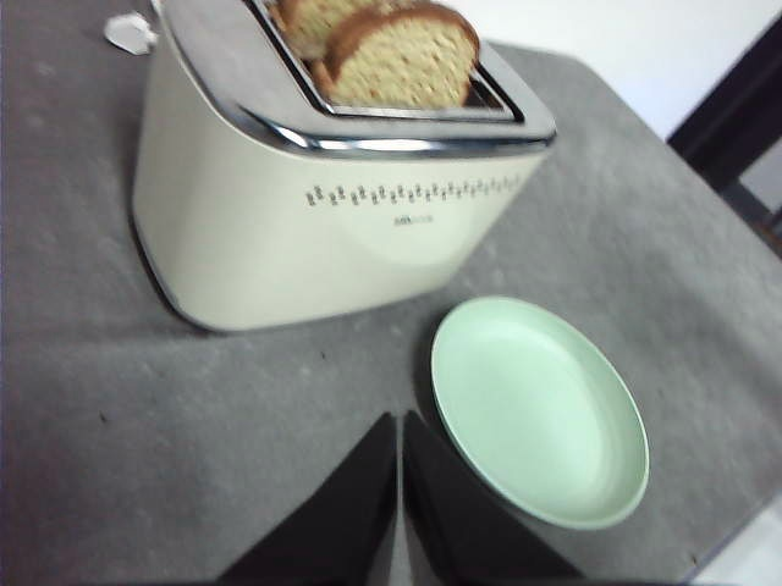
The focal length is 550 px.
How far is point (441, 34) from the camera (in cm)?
31.6
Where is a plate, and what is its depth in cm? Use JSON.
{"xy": [537, 409], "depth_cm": 46.9}
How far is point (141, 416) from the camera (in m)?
0.33
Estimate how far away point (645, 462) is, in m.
0.45
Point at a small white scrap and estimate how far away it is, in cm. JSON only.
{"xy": [128, 29], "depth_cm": 53.3}
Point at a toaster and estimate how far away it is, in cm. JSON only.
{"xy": [307, 221], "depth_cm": 30.5}
